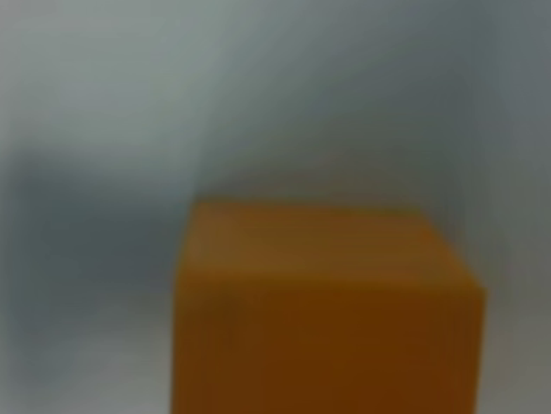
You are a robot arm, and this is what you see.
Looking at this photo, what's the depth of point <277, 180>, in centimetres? approx. 14.0 centimetres
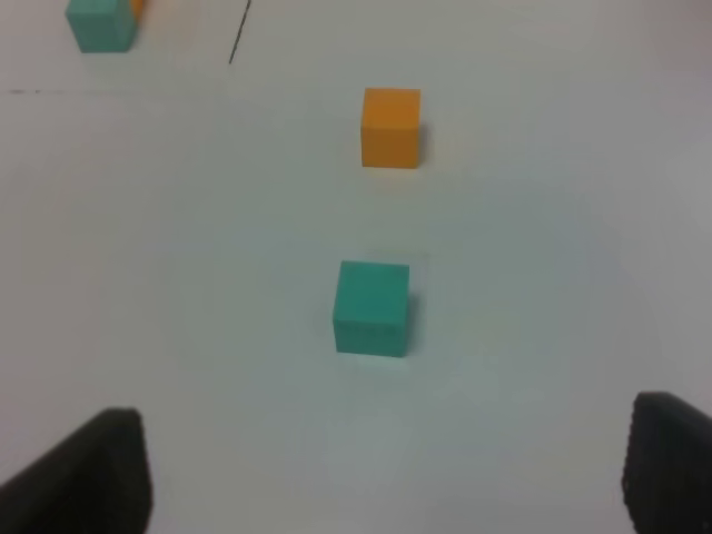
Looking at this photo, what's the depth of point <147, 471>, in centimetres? approx. 12.1 centimetres
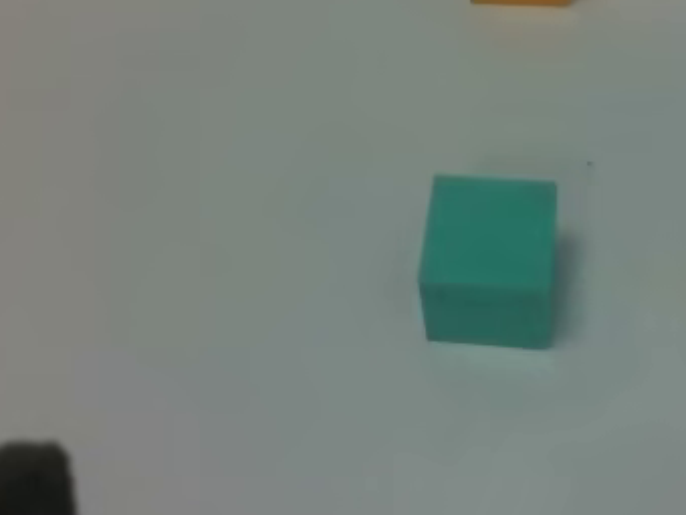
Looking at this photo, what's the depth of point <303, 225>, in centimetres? approx. 42.9 centimetres
